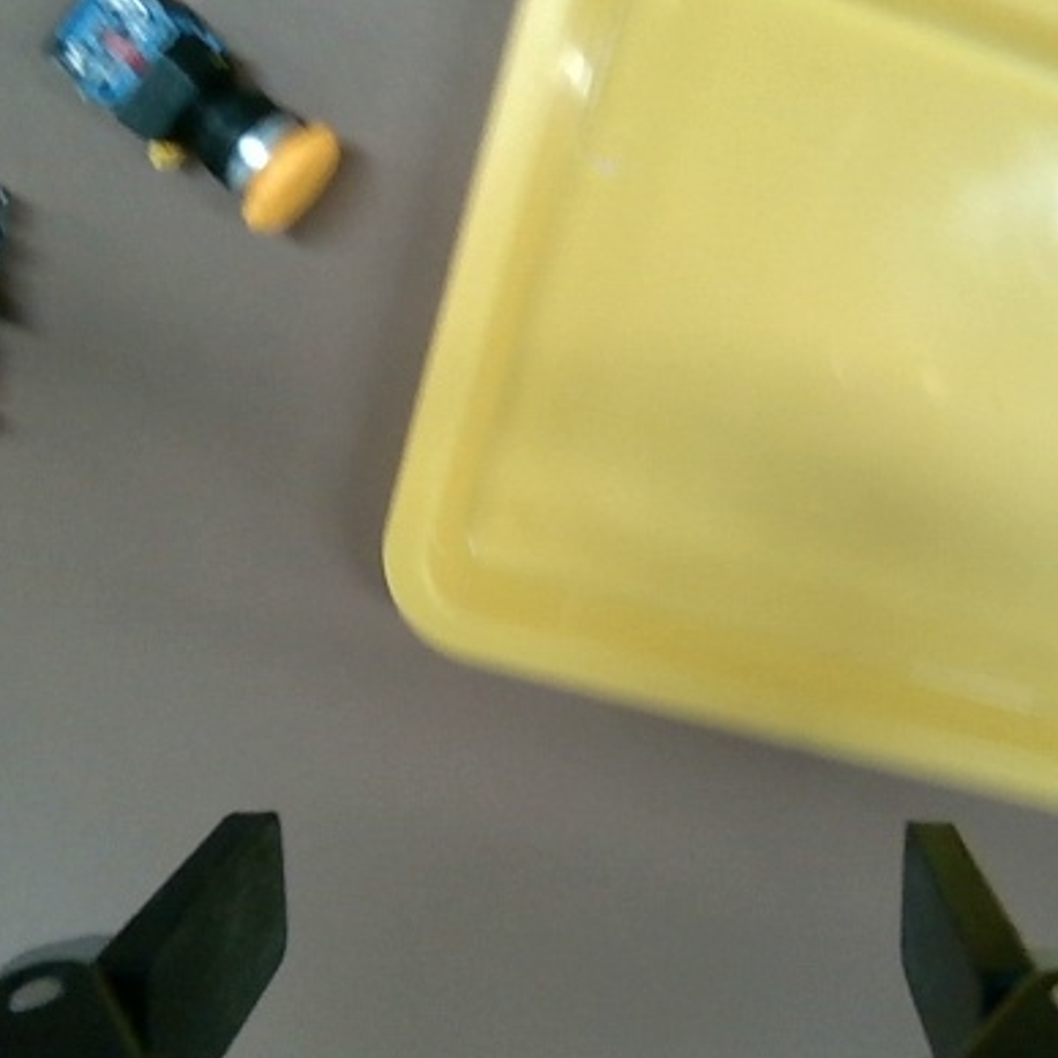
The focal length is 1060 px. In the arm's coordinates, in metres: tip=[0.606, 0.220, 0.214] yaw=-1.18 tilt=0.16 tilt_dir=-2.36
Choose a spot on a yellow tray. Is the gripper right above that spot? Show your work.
Yellow tray: at (958, 347)
Spot straight below the gripper: (598, 475)
Gap right in the image: about 0.125 m
Gap up in the image: about 0.043 m
Image right, in the arm's axes = (cos(yaw), sin(yaw)) = (cos(-1.18), sin(-1.18)) = (0.381, -0.925)
Image up, in the arm's axes = (-sin(yaw), cos(yaw)) = (0.925, 0.381)
Move = gap right * image right + gap up * image up = 0.125 * (0.381, -0.925) + 0.043 * (0.925, 0.381) = (0.087, -0.099) m
New position = tip + move = (0.606, 0.220) + (0.087, -0.099) = (0.693, 0.121) m
Length of the move = sqrt(0.087^2 + (-0.099)^2) = 0.132 m
Lined up (within 0.02 m)? 0.132 >= 0.02, so no
